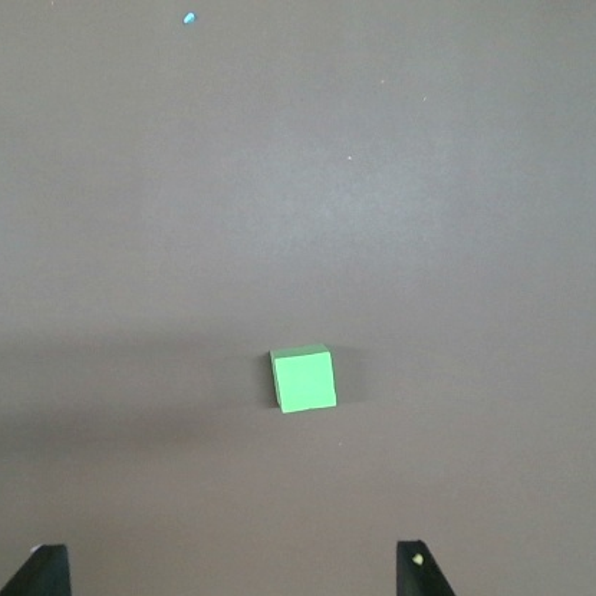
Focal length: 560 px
Question: Which way should I jog the tool to line it up with the green cube, left or right?
Answer: right

